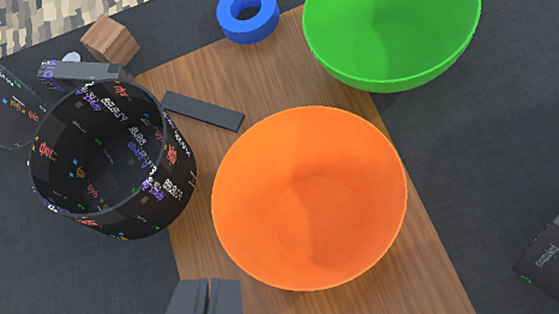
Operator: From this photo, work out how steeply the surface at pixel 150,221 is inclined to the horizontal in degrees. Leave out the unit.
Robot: 87
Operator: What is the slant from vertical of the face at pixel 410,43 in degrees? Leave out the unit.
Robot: 90
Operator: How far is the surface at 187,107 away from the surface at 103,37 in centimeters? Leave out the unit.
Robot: 11.4
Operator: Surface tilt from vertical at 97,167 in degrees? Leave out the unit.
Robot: 90
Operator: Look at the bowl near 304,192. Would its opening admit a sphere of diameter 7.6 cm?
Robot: Yes
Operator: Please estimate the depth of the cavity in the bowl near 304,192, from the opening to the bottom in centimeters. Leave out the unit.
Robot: 5.9
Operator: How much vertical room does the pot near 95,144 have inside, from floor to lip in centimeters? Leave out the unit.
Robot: 7.5
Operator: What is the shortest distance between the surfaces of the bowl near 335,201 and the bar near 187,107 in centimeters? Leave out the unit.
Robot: 6.6
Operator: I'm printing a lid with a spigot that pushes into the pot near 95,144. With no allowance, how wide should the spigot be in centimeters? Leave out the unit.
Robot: 11.8
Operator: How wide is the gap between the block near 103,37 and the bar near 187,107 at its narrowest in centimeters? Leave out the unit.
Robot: 6.6
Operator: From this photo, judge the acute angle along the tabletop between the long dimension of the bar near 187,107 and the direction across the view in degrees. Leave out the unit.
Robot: 24
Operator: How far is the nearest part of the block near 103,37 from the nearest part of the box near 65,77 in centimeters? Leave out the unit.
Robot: 0.5
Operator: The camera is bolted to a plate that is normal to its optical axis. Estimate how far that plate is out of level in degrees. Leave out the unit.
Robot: 27
